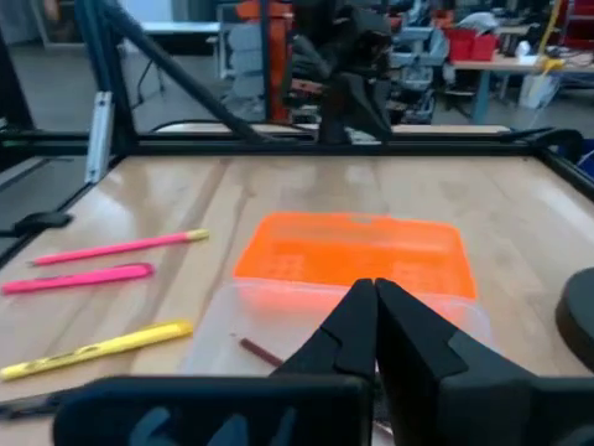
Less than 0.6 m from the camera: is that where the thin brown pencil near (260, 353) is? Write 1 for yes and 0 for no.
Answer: 1
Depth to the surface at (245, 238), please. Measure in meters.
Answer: Around 0.476 m.
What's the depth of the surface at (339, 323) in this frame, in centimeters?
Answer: Around 7.5 cm.
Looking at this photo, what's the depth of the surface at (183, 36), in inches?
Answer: Around 160.6 in.
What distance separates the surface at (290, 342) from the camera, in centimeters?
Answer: Around 32.7 cm.
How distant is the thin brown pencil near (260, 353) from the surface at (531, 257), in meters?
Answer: Around 0.307 m.
